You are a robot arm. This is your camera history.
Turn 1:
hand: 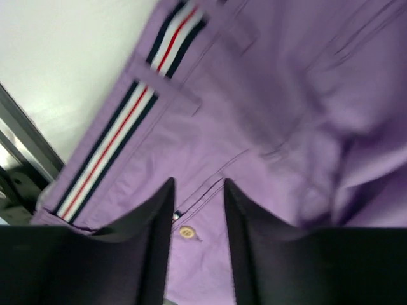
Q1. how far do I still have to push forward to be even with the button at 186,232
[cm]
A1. Roughly 1.3 cm ahead of the tips.

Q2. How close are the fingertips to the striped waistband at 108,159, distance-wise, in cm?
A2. 9.7 cm in a straight line.

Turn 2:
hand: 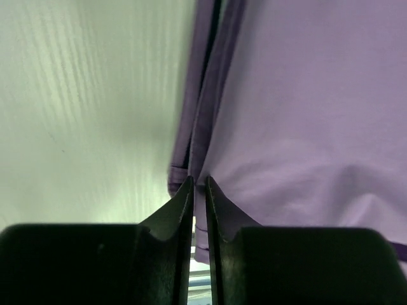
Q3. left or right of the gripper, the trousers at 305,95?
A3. It's right for the trousers at 305,95.

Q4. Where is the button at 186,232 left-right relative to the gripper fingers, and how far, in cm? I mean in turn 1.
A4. Just about 1.3 cm left.

